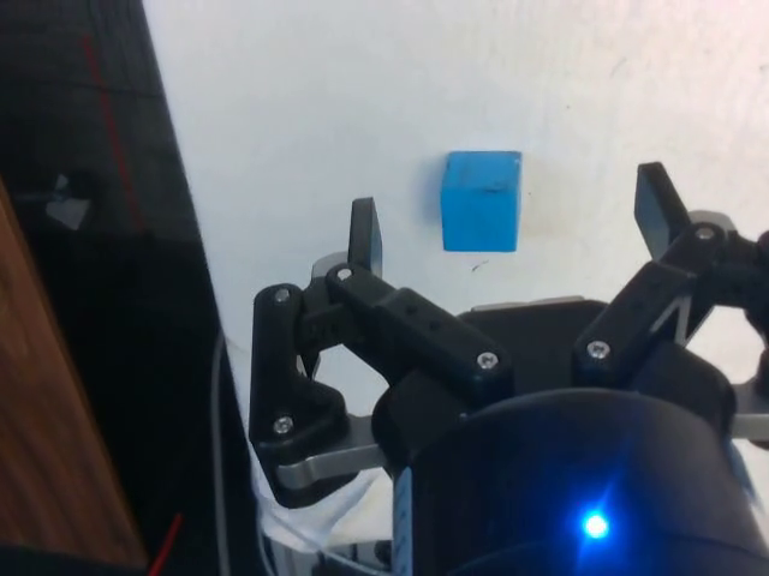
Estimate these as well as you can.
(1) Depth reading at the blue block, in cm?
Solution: 46.6 centimetres
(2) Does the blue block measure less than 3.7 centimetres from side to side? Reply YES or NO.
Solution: NO
